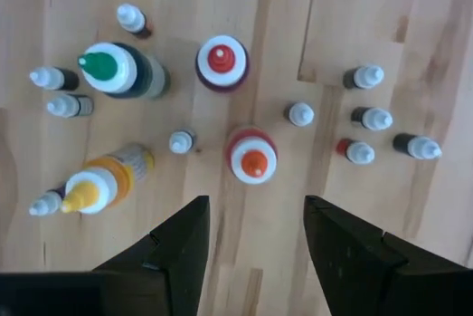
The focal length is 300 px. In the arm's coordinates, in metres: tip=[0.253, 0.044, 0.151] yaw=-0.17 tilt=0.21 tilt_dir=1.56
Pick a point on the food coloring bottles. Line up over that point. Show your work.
Food coloring bottles: pixel (253, 156)
Spot straight below the gripper: (256, 178)
Gap right in the picture ≈ -0.002 m
Gap up in the picture ≈ 0.013 m
Picture right, in the arm's axes = (cos(yaw), sin(yaw)) = (cos(-0.17), sin(-0.17)) = (0.986, -0.169)
Picture up, in the arm's axes = (-sin(yaw), cos(yaw)) = (0.169, 0.986)
Move = gap right × picture right + gap up × picture up = -0.002 × (0.986, -0.169) + 0.013 × (0.169, 0.986) = (0.000, 0.013) m
Target = tip + move = (0.253, 0.044) + (0.000, 0.013) = (0.253, 0.057) m
Length of the move = √(0.000² + 0.013²) = 0.013 m
Lined up already (within 0.02 m)? 0.013 < 0.02, so yes
